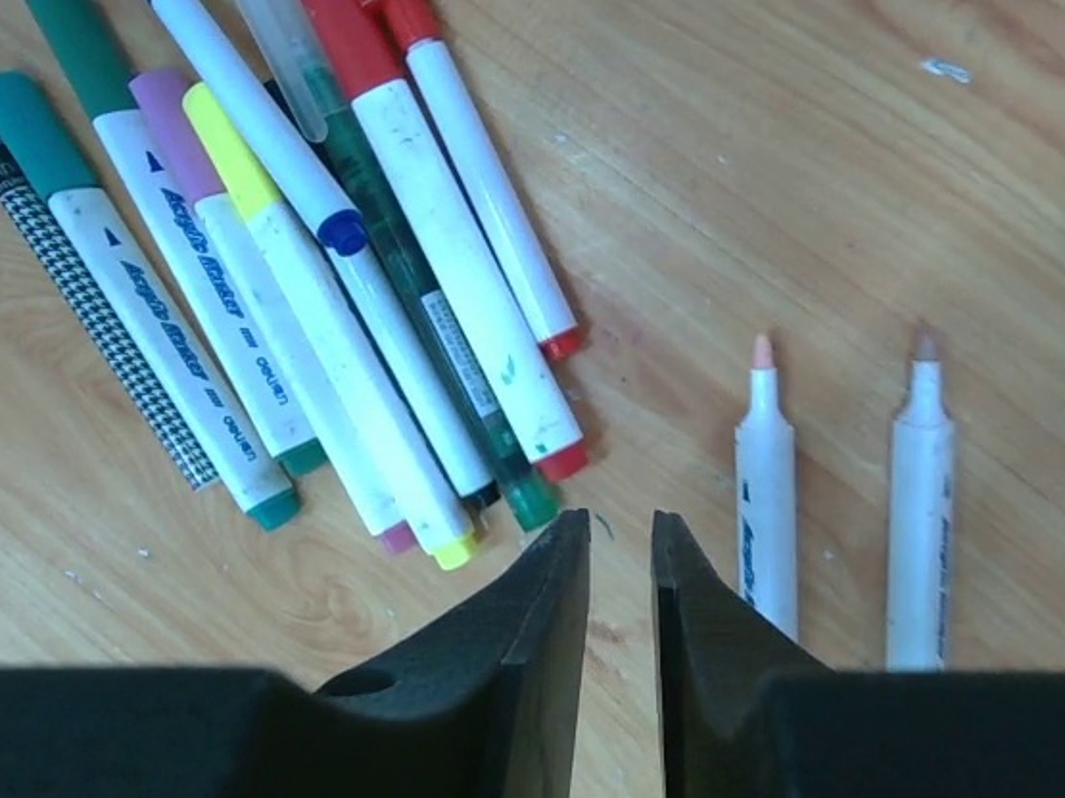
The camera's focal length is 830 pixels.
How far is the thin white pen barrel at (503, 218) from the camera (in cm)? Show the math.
True size ≈ 6.7 cm
Opposite edges: (421, 42), (557, 334)
Size in pixels = √((557 - 421)² + (334 - 42)²) = 322 px
Distance from the camera = focal length × true size / size in pixels = 830 × 6.7 / 322 = 17.3 cm
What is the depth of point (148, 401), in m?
0.202
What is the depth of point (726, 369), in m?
0.184
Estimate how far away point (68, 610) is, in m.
0.231
